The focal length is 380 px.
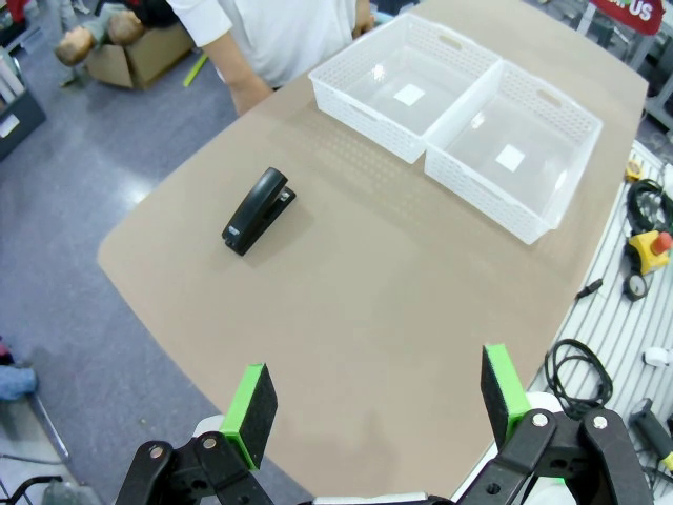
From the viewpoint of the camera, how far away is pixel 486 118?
2.004 ft

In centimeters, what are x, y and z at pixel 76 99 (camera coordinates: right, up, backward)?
(-179.2, 108.9, -202.0)

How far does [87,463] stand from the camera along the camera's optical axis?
1.138 metres

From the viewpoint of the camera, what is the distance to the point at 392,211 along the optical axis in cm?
53.4

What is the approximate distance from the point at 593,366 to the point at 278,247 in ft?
1.912

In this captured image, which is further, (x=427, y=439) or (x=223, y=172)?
(x=223, y=172)

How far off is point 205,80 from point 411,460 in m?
2.199

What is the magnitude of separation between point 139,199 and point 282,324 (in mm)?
1514

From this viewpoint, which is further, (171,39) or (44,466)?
(171,39)

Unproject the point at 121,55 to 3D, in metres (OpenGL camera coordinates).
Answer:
(-1.214, 1.140, -1.687)

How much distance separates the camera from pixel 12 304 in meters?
1.426

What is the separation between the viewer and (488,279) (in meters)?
0.491

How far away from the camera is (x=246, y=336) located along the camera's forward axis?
46.3 cm

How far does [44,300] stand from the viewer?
1.435 metres

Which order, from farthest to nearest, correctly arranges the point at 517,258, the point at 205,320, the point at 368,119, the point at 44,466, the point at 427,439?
the point at 44,466, the point at 368,119, the point at 517,258, the point at 205,320, the point at 427,439

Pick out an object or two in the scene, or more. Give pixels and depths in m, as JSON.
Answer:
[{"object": "yellow emergency-stop box", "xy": [646, 246], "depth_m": 0.598}]

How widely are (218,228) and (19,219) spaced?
199.7 centimetres

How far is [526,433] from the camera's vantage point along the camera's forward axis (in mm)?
81
